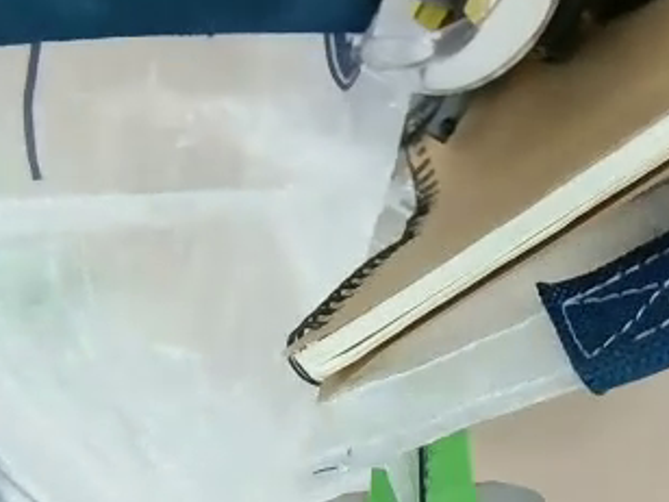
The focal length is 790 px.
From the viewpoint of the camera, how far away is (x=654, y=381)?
0.350 meters

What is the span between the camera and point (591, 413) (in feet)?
1.195

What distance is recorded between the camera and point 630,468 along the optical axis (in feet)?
1.208

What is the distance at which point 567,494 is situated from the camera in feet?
1.251

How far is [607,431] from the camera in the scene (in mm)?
365
